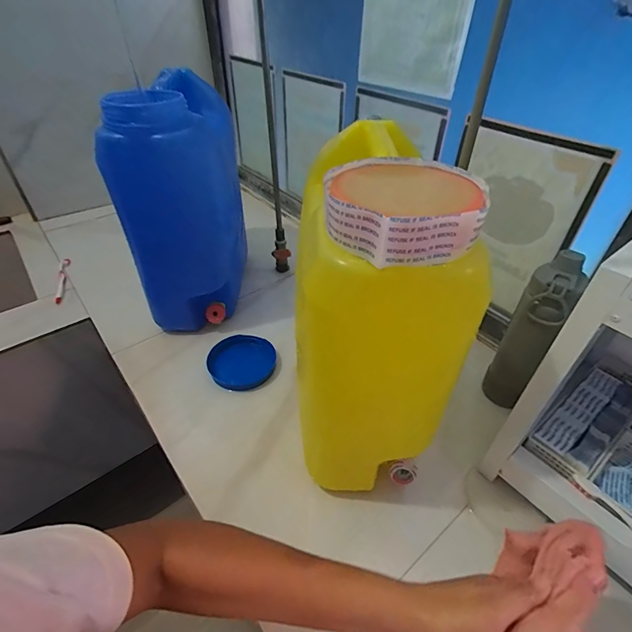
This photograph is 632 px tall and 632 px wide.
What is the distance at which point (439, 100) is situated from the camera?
677mm

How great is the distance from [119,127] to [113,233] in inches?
28.74

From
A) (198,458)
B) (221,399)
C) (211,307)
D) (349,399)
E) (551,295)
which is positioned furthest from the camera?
(211,307)

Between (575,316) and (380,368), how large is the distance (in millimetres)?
197

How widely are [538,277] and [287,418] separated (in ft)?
1.410

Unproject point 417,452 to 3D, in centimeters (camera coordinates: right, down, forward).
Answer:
(12.6, 17.0, 47.3)

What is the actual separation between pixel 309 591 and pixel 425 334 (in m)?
0.231

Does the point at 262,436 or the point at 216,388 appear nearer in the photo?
the point at 262,436

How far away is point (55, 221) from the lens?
3.563 ft

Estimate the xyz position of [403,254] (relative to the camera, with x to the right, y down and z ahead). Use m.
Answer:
(0.064, -0.045, 0.278)

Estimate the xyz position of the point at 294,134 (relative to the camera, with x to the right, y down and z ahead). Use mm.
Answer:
(-61, -525, 1094)

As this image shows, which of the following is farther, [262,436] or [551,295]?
[262,436]

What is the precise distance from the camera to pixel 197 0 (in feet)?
4.077

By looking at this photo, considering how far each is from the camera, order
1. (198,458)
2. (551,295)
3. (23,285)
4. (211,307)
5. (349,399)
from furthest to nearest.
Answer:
(23,285) → (211,307) → (198,458) → (551,295) → (349,399)

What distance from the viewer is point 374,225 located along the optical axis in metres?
0.271

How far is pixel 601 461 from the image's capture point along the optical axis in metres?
0.479

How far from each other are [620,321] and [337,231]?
0.876ft

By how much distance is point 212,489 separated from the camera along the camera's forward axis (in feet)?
1.754

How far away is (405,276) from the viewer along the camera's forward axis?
291mm

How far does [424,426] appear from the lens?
1.455ft

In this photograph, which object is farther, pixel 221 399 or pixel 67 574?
pixel 221 399

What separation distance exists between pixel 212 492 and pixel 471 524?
1.168 feet

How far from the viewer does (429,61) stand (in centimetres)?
66.3
